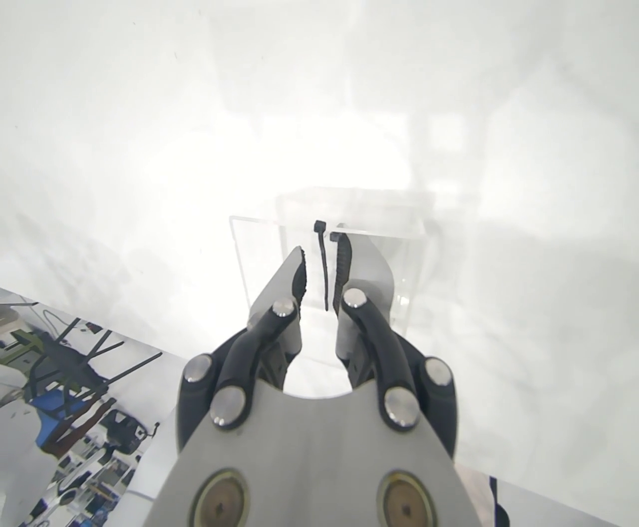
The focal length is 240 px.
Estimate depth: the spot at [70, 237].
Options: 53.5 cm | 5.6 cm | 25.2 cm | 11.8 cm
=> 25.2 cm
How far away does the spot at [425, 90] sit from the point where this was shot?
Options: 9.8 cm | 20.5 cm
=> 9.8 cm
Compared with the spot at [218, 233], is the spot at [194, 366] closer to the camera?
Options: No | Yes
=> Yes
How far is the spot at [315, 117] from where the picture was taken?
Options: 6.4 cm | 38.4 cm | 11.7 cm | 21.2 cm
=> 11.7 cm
